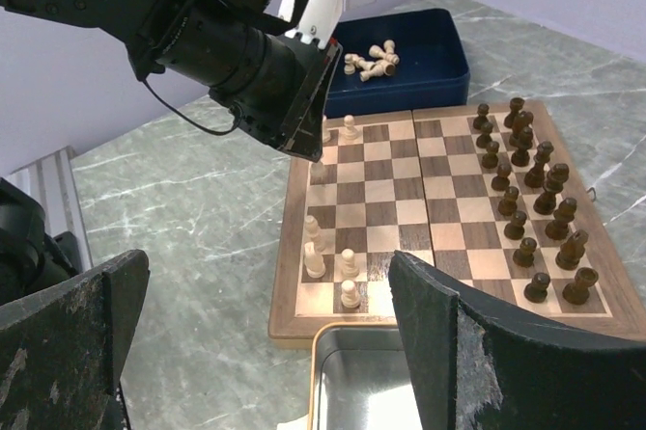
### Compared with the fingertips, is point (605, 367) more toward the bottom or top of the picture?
Point (605, 367) is nearer the bottom of the picture than the fingertips.

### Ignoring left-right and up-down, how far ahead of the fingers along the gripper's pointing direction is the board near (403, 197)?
Around 20.1 cm forward.

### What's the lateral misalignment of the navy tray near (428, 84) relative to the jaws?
17.1 cm right to line up with the navy tray near (428, 84).

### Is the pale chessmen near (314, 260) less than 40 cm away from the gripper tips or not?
yes

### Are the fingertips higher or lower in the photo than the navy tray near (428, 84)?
The fingertips are lower in the photo.

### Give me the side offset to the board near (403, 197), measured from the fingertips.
It's 12.5 cm right.

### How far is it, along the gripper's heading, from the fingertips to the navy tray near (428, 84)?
34.1 cm in the pointing direction.

